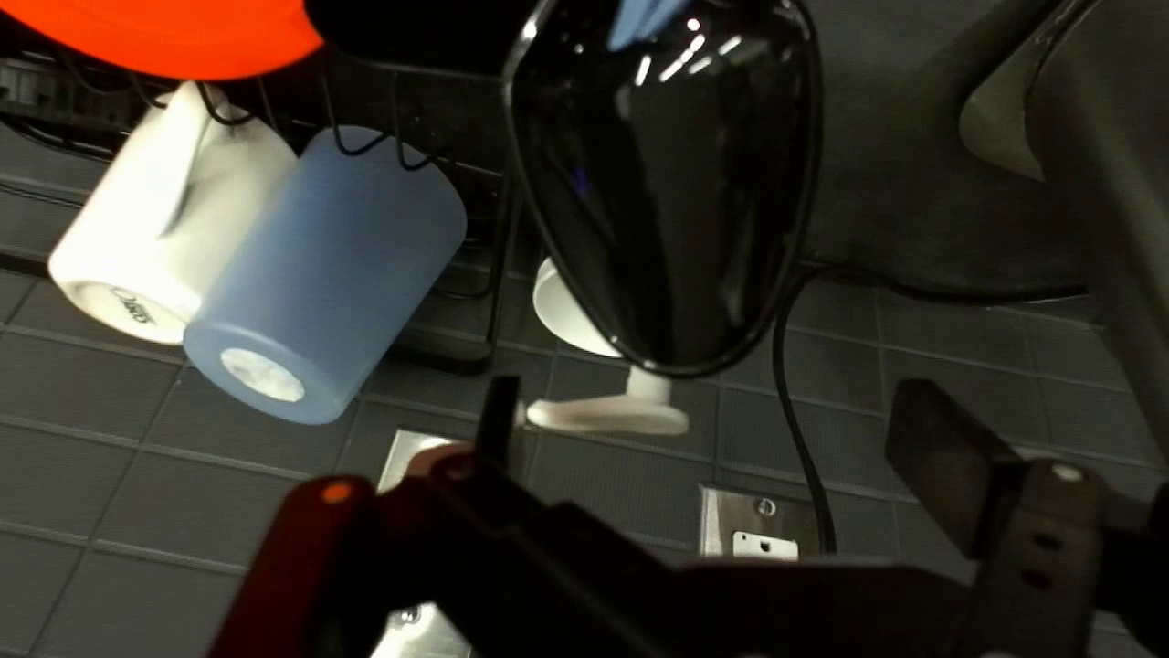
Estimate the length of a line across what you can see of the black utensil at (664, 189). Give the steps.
Physical size ≈ 4.9 cm
Edges: (524, 189), (815, 189)
Apparent size = 815 - 524 = 291 px
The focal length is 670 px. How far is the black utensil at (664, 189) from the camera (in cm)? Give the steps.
Distance = focal length · physical size / apparent size = 670 · 4.9 / 291 = 11.3 cm
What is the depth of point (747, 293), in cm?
11.0
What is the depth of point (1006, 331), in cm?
42.3
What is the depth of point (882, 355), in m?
0.410
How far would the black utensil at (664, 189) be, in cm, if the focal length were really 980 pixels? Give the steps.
Distance = focal length · physical size / apparent size = 980 · 4.9 / 291 = 16.5 cm
